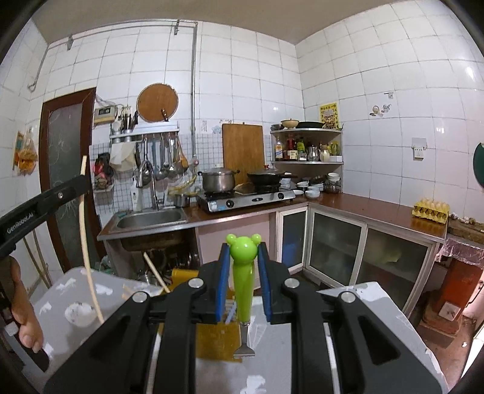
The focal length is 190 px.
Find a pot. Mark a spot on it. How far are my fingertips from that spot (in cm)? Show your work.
Where the fingertips would meet: pixel (244, 250), depth ≈ 12.9 cm
Pot: pixel (218, 181), depth ≈ 129.8 cm
Forward = object depth - fingertip depth = 129.8 - 12.9 = 116.9 cm
Right of the fingertips ≈ -17.2 cm
Down from the fingertips ≈ -16.0 cm
Distance = sqrt(forward^2 + right^2 + down^2) = sqrt(116.9^2 + (-17.2)^2 + (-16.0)^2) = 119.2 cm
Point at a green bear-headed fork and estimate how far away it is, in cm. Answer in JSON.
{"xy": [242, 290], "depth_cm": 12.5}
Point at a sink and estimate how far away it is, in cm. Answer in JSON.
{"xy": [150, 218], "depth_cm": 115.9}
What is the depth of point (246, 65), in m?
1.617
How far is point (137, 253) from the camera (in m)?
1.456
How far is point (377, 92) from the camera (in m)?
1.136
